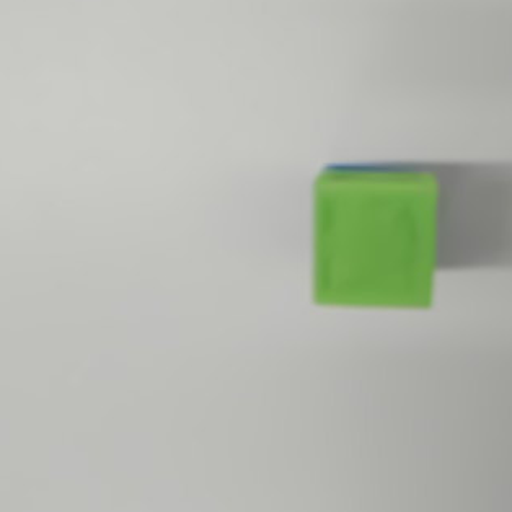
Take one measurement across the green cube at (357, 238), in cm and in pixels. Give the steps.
Actual span ≈ 5.3 cm
Endpoints: (315, 238), (436, 238)
Span in the image = 436 - 315 = 121 px
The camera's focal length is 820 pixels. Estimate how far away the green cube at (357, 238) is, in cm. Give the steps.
Depth = focal length * actual span / span in the image = 820 * 5.3 / 121 = 35.9 cm
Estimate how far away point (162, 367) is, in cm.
48.5
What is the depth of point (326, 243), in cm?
35.9
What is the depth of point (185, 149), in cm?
45.0
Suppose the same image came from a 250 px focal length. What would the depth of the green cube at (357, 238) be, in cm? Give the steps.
Depth = focal length * actual span / span in the image = 250 * 5.3 / 121 = 11.0 cm
